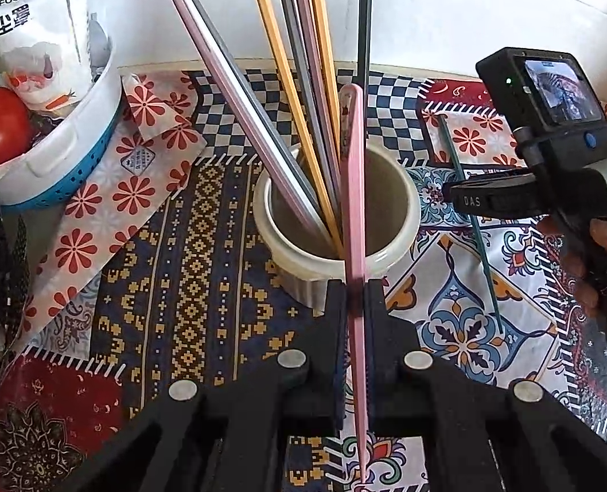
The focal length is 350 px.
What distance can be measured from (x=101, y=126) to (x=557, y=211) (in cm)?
33.0

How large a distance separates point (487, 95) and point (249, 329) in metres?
0.331

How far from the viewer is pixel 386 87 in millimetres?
325

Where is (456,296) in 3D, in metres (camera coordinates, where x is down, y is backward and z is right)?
(0.043, -0.259, 0.120)

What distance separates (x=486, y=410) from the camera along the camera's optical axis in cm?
6.6

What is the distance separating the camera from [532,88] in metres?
0.145

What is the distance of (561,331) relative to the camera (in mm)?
240

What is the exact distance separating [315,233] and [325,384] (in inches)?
5.73

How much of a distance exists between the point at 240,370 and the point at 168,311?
0.070 m

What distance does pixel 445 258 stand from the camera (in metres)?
0.272

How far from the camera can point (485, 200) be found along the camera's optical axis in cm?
19.0

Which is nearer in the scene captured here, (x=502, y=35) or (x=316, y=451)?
(x=316, y=451)

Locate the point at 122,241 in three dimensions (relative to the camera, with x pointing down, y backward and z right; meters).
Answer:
(0.001, -0.270, -0.153)

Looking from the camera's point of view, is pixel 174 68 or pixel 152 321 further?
pixel 174 68

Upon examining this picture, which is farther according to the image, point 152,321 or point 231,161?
point 231,161

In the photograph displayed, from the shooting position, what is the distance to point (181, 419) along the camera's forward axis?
0.066m

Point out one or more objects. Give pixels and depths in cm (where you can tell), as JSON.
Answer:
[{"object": "white holder", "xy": [393, 211], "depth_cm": 20.0}, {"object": "patterned counter", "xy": [197, 269], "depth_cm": 26.9}, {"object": "pink chopstick", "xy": [354, 200]}]

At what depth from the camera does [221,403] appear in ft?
0.247
